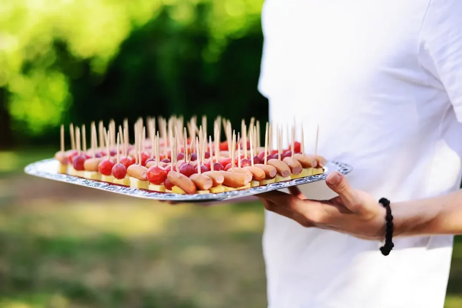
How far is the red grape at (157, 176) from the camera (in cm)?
131.2
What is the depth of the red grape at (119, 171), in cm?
139.2
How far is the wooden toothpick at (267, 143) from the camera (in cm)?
138.2
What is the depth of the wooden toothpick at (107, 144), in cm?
146.7
